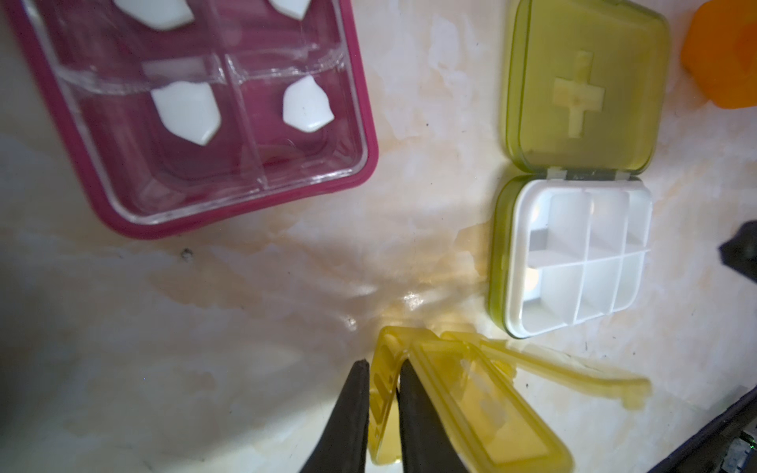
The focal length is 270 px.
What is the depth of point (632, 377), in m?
0.191
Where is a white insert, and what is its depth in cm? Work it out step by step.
Position in the image: (579, 248)
Endpoints: (571, 325), (585, 181)
Apparent size = sqrt((585 - 571)^2 + (325 - 181)^2) = 145 px
Physical size: about 6.3 cm
Depth = focal length * physical size / apparent size = 270 * 6.3 / 145 = 11.7 cm
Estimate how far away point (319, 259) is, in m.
0.092
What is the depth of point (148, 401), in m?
0.079
